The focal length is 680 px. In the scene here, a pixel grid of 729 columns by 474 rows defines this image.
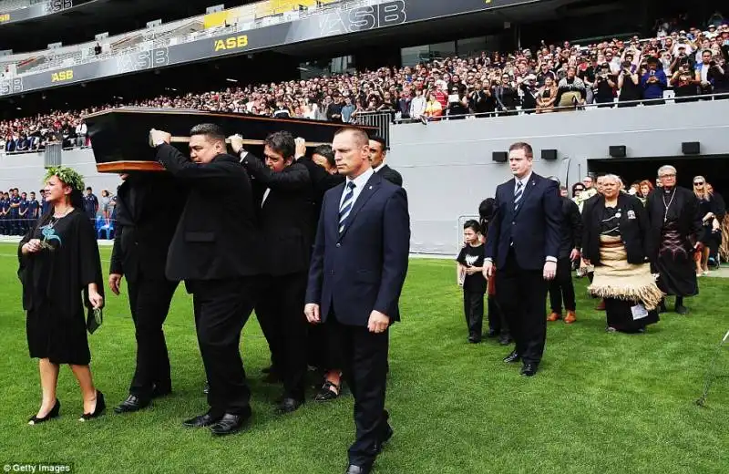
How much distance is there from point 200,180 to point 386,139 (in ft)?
51.3

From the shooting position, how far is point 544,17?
80.4 ft

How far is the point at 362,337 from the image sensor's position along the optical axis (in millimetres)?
3881

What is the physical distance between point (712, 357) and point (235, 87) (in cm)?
3148

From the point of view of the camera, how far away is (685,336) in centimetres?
715

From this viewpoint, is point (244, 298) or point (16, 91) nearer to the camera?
point (244, 298)

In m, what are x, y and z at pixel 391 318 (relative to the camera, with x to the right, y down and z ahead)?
(0.15, 0.45, 3.79)

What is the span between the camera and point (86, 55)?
37438 millimetres

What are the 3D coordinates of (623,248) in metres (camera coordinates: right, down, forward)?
(2.78, 0.12, 7.33)

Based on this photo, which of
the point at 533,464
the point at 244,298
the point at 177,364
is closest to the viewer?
the point at 533,464

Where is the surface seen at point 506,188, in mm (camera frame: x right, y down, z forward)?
(1282, -441, 6180)

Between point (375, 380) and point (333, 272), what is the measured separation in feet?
2.18

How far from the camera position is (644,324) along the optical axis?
288 inches

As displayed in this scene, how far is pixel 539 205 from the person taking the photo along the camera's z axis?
233 inches

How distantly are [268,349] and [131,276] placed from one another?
2203 mm

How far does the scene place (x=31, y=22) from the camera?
143 ft

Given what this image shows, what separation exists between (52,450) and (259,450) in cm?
129

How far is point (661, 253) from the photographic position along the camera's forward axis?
341 inches

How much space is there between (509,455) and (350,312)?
1.30 meters

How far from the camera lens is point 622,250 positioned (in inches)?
289

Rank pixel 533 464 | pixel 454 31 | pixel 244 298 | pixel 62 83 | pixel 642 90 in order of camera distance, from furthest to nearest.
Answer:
pixel 62 83 → pixel 454 31 → pixel 642 90 → pixel 244 298 → pixel 533 464

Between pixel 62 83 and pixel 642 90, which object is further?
pixel 62 83

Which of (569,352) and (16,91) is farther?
(16,91)
